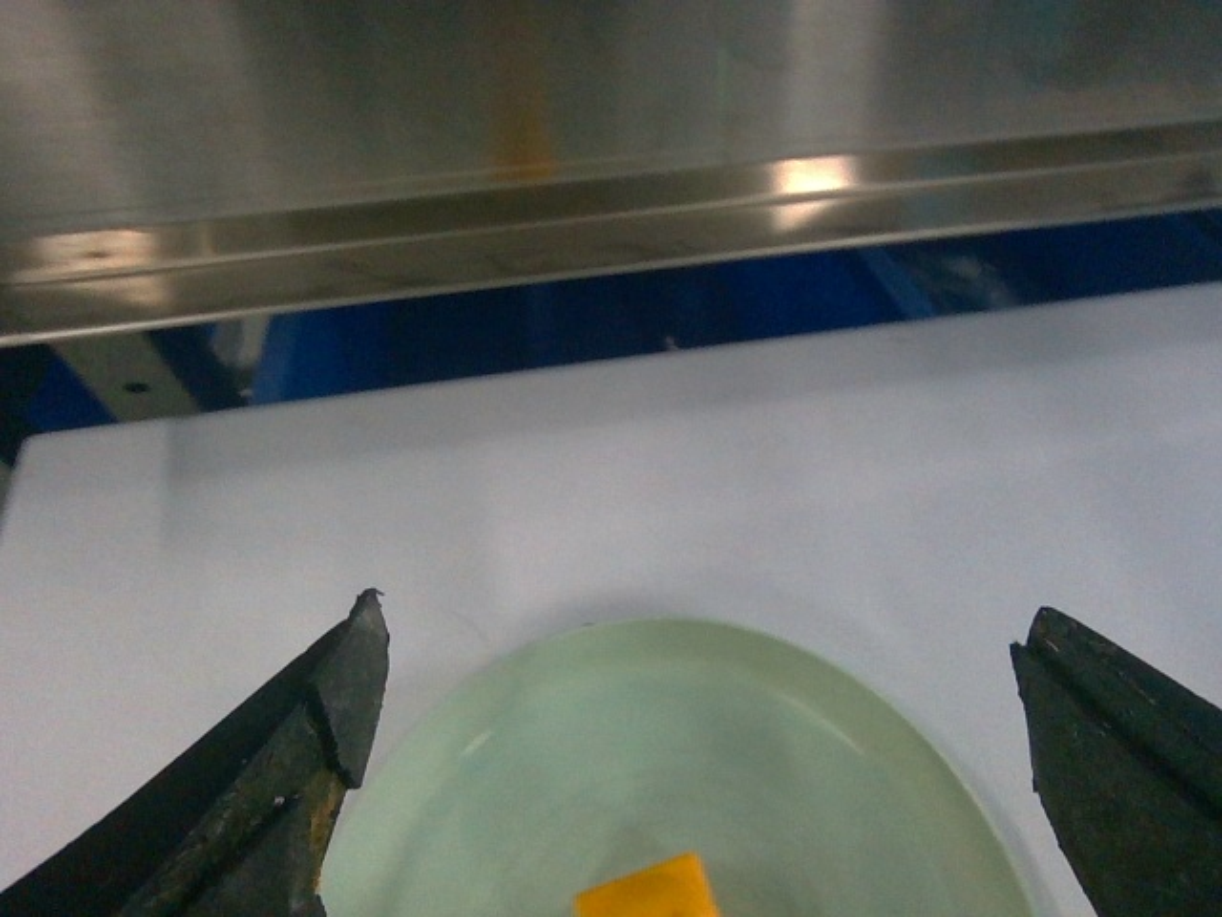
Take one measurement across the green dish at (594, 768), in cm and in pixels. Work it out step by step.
True size ≈ 15.1 cm
Edges: (382, 768), (948, 768)
Apparent size = 948 − 382 = 566 px
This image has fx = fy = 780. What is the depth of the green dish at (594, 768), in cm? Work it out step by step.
Distance = focal length × true size ÷ apparent size = 780 × 15.1 ÷ 566 = 20.8 cm
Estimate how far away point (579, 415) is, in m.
0.290
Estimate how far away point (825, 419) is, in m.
0.293
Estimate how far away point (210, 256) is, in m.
0.210
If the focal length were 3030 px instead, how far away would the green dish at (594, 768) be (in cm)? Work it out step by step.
Distance = focal length × true size ÷ apparent size = 3030 × 15.1 ÷ 566 = 80.8 cm
